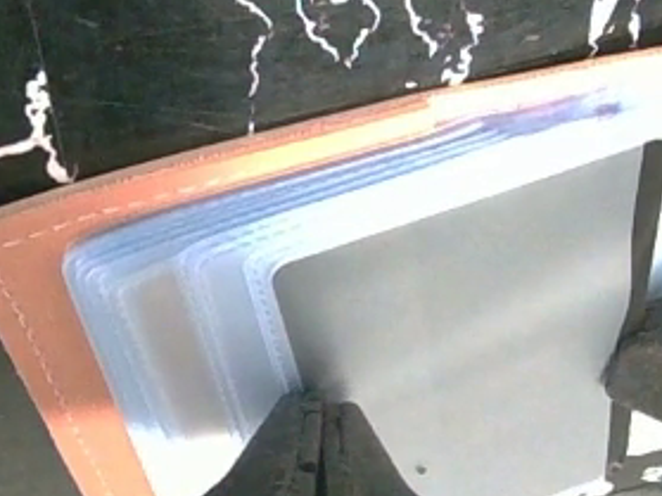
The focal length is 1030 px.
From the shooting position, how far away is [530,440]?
17.8cm

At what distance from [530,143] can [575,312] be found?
0.123 feet

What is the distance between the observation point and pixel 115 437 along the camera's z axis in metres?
0.152

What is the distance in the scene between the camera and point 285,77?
0.117 meters

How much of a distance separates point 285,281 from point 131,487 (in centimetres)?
5.3

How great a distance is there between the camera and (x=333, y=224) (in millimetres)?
128

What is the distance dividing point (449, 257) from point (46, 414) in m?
0.061

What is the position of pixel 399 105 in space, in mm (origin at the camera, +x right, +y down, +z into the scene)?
(8, -17, 124)

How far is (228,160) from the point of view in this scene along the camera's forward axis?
12.2 centimetres

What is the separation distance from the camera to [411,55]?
120 millimetres

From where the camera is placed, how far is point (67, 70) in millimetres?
108

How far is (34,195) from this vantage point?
0.119 meters

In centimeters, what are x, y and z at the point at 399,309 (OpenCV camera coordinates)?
(1.0, 0.9, 14.3)

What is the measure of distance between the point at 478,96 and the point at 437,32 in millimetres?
11

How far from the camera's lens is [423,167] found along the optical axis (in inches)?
4.98

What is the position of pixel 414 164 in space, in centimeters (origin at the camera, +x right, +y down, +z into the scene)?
(1.0, -1.0, 12.7)
